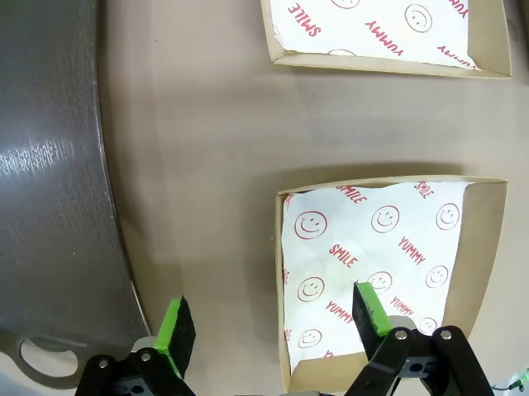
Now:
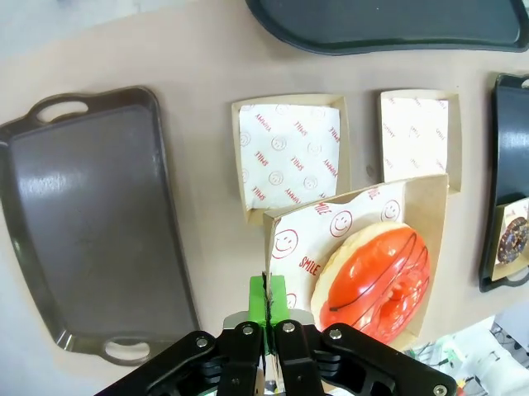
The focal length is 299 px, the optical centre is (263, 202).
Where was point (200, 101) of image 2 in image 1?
out of view
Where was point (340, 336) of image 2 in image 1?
on the gripper
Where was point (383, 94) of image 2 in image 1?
out of view
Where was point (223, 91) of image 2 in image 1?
out of view
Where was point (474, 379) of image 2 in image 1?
out of view
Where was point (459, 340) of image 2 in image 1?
out of view
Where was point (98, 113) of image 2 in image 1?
out of view
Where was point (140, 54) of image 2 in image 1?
out of view
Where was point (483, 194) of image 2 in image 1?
out of view
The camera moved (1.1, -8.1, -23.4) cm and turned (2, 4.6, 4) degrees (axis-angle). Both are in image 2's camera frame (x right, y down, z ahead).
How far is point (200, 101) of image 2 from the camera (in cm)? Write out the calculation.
In image 1: out of view, so can't triangulate
Depth by eye ~ 34.0 cm
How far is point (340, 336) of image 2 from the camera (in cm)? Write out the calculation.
In image 1: it moves with the camera, so can't triangulate
Depth by eye ~ 9.8 cm
